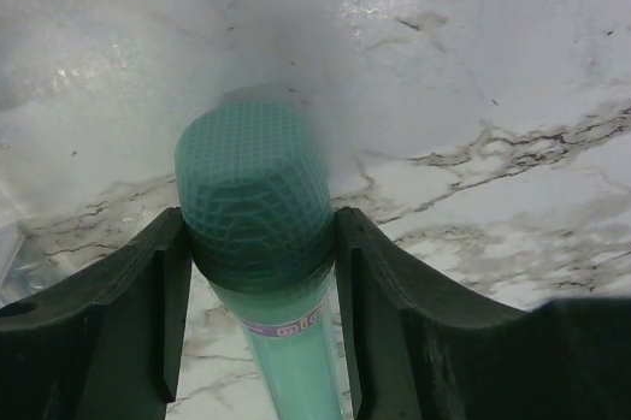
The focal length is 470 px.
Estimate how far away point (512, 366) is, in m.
0.04
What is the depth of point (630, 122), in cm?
16.3
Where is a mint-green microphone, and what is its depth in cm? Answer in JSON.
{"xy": [248, 163], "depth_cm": 11.8}
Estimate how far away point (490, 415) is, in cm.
4.5
